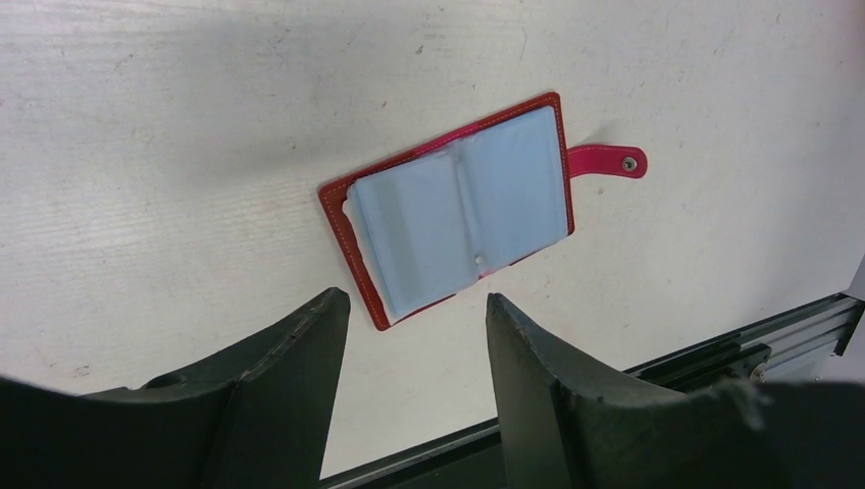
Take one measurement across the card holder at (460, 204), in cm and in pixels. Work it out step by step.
Actual span: about 18.6 cm
Edges: (347, 260), (606, 145)
Span in the image = sqrt((606 - 347)^2 + (260 - 145)^2) = 283 px
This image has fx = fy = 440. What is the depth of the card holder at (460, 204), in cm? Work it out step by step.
Depth = focal length * actual span / span in the image = 440 * 18.6 / 283 = 28.9 cm
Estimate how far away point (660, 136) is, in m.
0.33
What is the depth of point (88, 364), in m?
0.22
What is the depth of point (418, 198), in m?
0.26
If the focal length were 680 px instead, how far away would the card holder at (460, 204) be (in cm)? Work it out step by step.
Depth = focal length * actual span / span in the image = 680 * 18.6 / 283 = 44.7 cm
